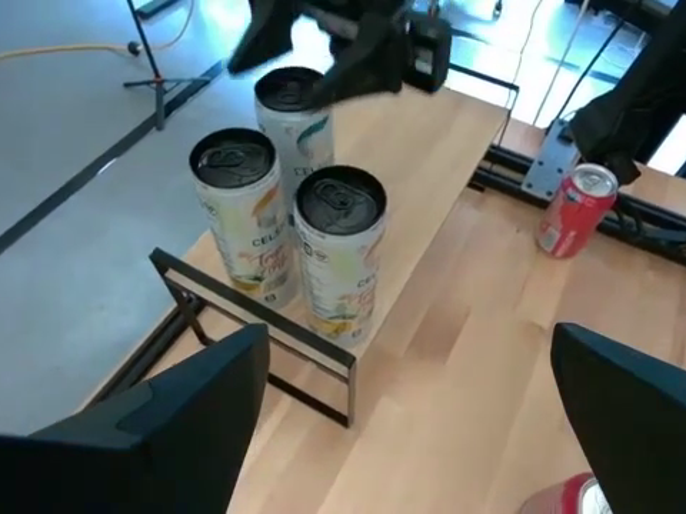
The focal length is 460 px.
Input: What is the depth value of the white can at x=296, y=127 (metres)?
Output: 0.324 metres or so.
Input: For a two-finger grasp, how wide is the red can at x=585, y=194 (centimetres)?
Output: It's about 6.2 centimetres across.
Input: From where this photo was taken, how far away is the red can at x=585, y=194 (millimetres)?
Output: The depth is 537 millimetres.
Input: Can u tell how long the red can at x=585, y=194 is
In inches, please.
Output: My estimate is 5.0 inches.
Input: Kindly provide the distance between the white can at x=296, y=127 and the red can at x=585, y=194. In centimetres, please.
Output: The distance is about 37.3 centimetres.
